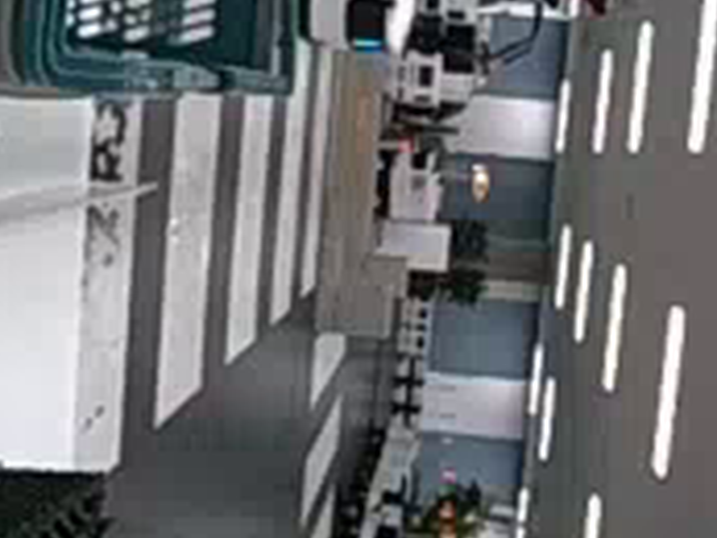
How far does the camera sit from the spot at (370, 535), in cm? roughly 949.2cm
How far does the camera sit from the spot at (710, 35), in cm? roughly 614.2cm
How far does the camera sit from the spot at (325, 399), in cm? roughly 773.7cm
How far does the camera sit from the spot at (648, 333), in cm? roughly 728.6cm
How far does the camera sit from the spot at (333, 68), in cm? roughly 632.6cm
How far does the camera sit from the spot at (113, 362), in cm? roughly 284.2cm
